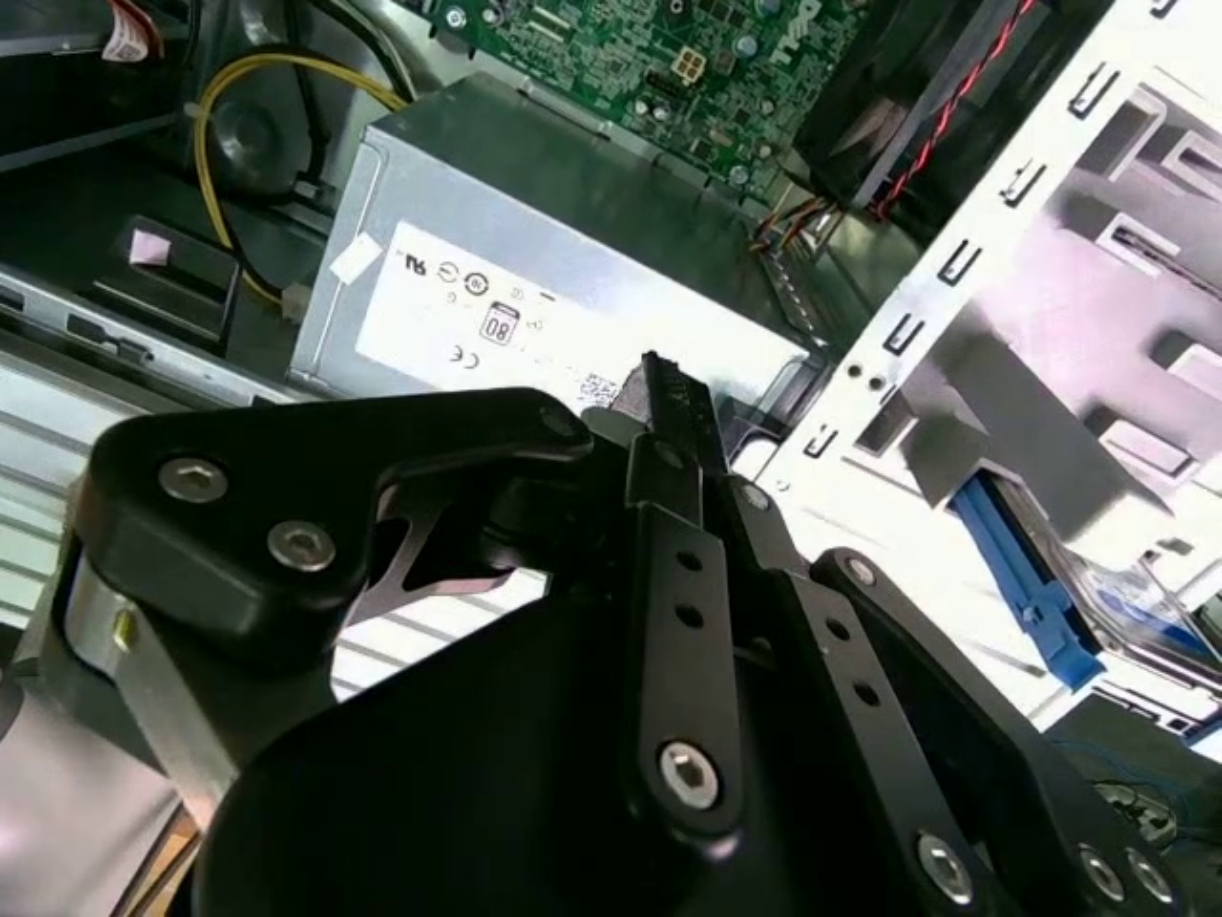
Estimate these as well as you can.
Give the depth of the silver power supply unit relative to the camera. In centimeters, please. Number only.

20.2

